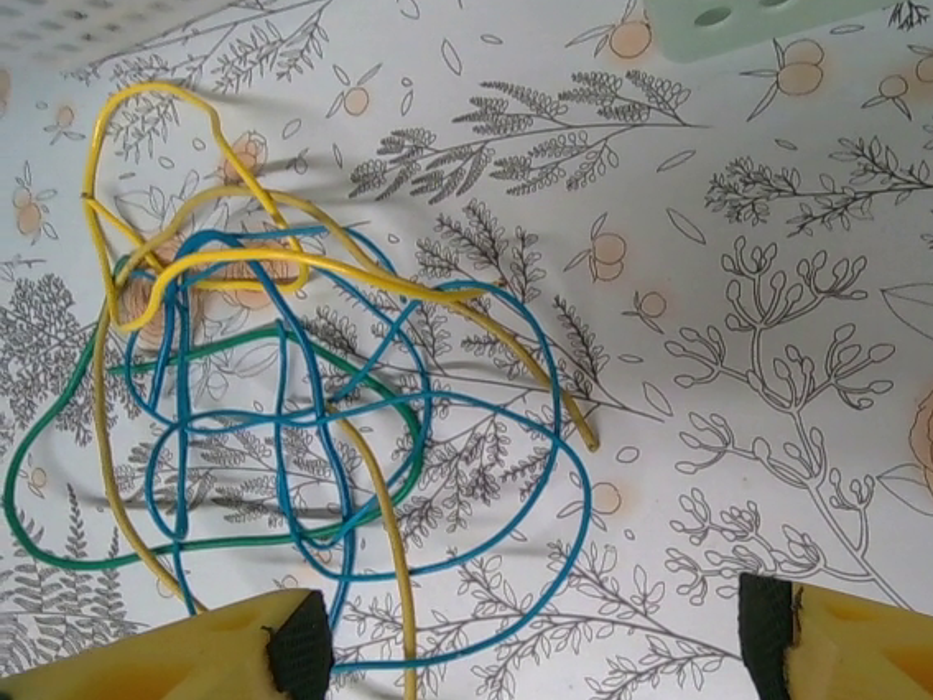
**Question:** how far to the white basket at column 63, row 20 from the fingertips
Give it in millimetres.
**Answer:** Close to 237 mm.

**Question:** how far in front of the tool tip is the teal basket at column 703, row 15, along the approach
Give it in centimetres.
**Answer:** About 10.1 cm.

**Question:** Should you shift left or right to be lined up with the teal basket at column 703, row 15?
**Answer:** I'd say right.

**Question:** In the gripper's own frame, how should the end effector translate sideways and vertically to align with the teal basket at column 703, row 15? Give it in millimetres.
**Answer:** Move 40 mm right and 84 mm up.

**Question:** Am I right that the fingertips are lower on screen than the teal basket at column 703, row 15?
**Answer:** Yes.

